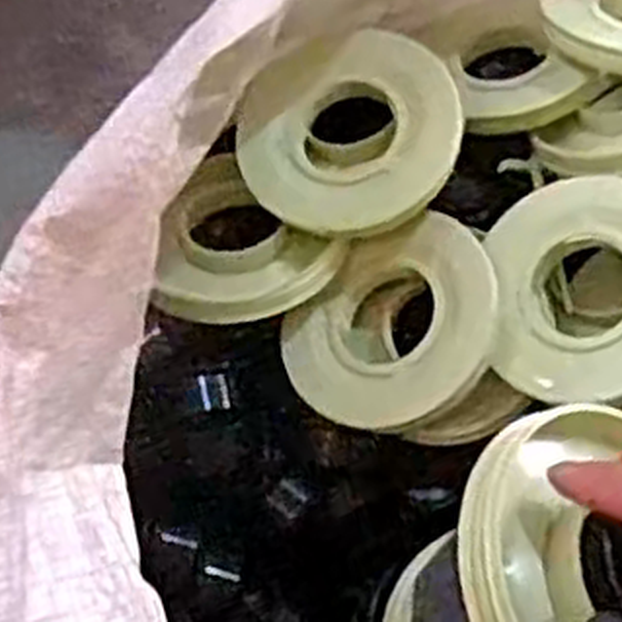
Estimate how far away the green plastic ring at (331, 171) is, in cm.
67.2
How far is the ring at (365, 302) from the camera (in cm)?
65.9
